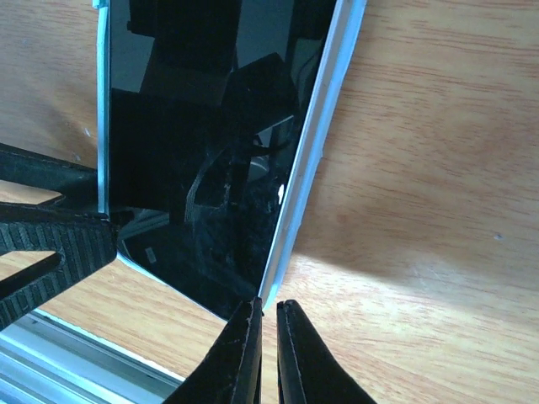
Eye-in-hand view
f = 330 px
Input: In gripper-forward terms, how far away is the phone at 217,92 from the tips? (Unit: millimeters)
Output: 26 millimeters ahead.
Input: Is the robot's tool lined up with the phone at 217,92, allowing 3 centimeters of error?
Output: No.
